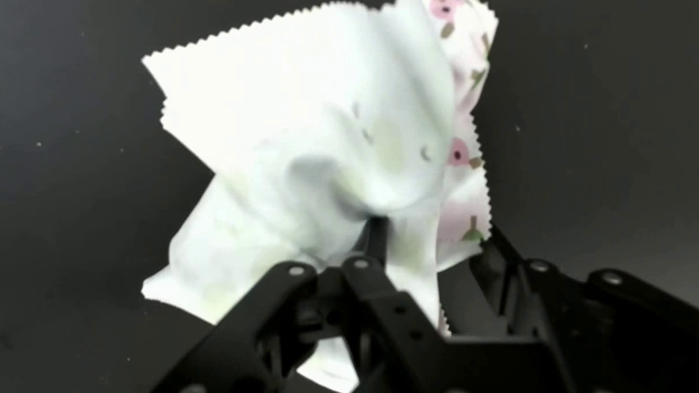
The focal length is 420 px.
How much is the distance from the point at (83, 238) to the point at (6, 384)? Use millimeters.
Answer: 96 mm
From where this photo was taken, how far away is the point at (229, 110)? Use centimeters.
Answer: 14.5 cm
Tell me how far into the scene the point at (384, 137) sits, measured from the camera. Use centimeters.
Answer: 14.4 cm
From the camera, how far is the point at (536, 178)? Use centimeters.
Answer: 16.6 cm
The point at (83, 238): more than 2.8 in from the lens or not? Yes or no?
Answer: Yes
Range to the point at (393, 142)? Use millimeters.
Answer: 144 mm
